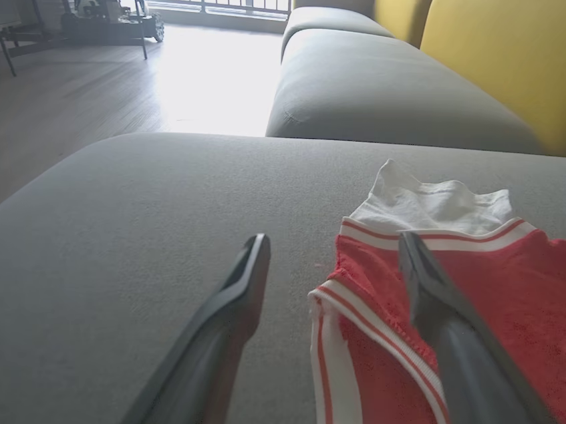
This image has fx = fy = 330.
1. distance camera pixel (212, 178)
0.3m
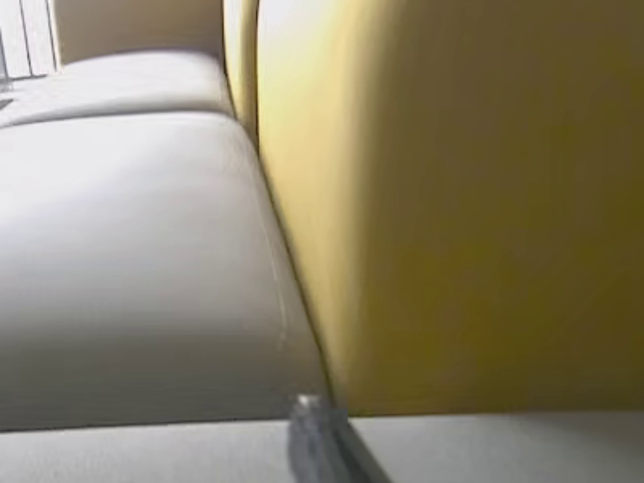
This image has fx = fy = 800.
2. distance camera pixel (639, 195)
0.6m
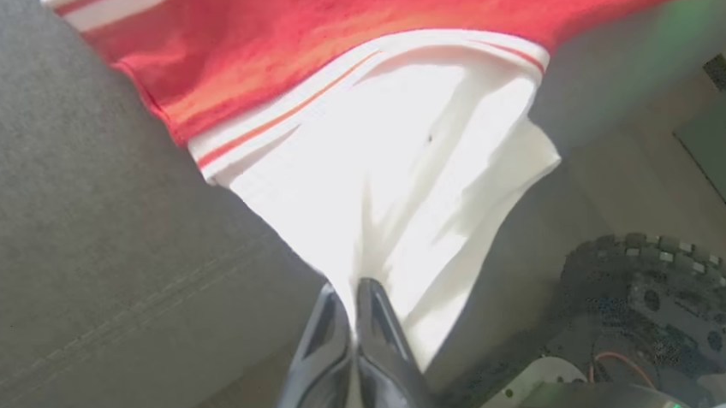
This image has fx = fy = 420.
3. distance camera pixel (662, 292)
0.5m
